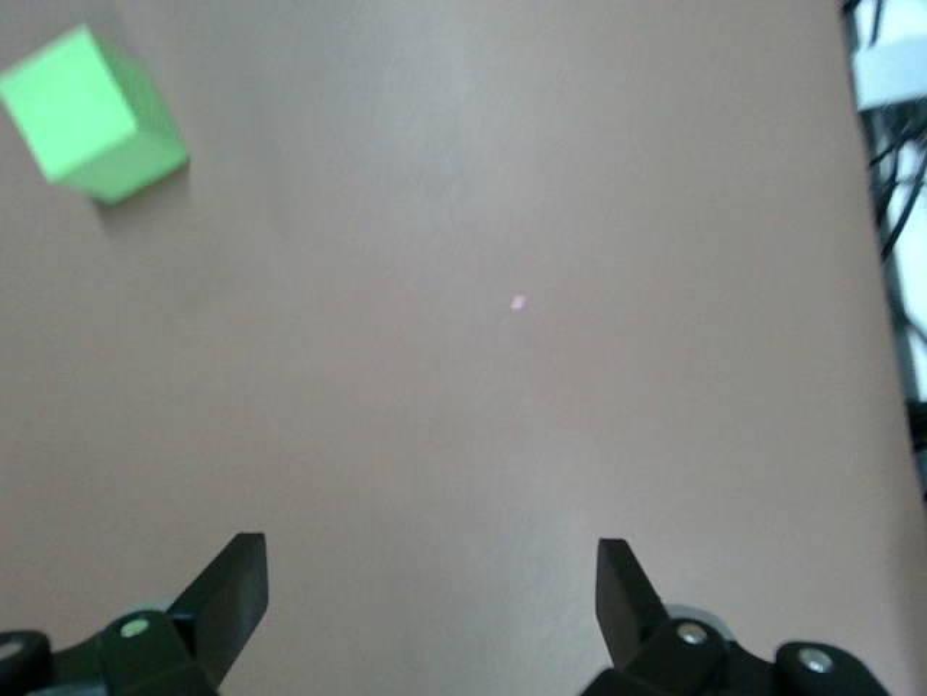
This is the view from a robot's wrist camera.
Give me the range from the camera to the green cube at x=90, y=113.
Answer:
31.1cm
is the green cube at x=90, y=113 on the gripper's right side
Write 1 for yes and 0 for no.
Answer:
0
